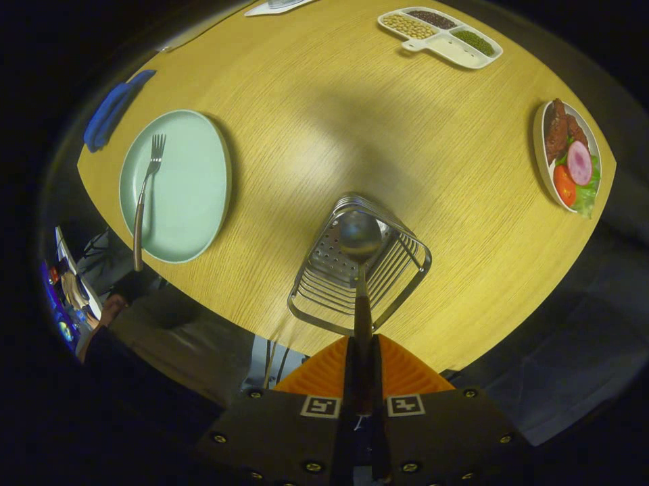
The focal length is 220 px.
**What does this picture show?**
It shows a wide-angle view of a wooden table where a gripper is holding a spoon over a wire basket, with a plate, a fork and dishes of food around it.

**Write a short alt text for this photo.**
A gripper holds a spoon over a metal wire basket on a wooden table set with dishes.

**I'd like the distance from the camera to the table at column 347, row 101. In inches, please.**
approximately 7.2 inches

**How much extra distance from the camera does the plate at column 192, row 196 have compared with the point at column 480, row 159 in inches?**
approximately 1.7 inches

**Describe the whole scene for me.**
A gripper with orange fingers holds a spoon above a metal wire basket at the near edge of a light wooden table. On the left is a pale green plate with a fork resting on it, and on the right is a dish of food that looks like meat, tomato and lettuce. Toward the back is a white divided tray with what look like grains or beans.

